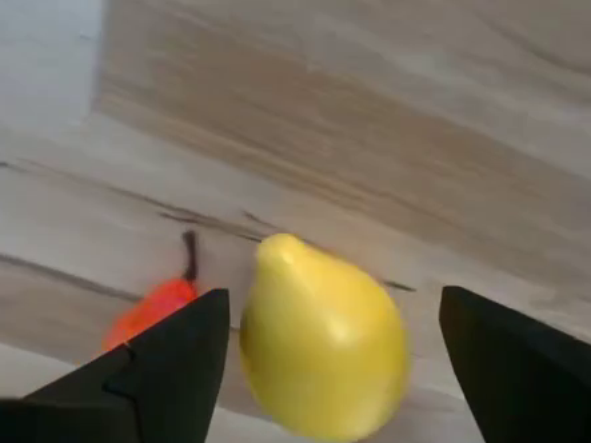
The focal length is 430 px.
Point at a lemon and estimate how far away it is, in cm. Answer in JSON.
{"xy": [324, 340], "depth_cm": 10.4}
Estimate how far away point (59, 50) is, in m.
0.098
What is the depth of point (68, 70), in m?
0.101
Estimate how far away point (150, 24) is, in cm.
9.5
